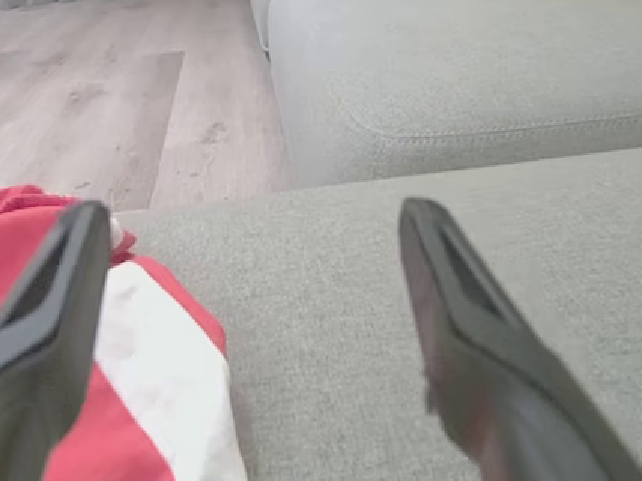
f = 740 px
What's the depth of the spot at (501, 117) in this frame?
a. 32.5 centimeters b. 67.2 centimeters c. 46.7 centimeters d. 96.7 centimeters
b.
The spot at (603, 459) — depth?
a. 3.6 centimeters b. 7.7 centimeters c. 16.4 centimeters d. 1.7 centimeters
b.
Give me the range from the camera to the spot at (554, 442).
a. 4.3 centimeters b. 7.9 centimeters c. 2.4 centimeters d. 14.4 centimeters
b.
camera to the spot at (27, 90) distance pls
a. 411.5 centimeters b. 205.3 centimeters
b.
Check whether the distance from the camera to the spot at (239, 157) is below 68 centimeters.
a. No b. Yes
a.
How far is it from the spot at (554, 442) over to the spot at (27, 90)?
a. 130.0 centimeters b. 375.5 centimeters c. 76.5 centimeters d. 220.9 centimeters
d.
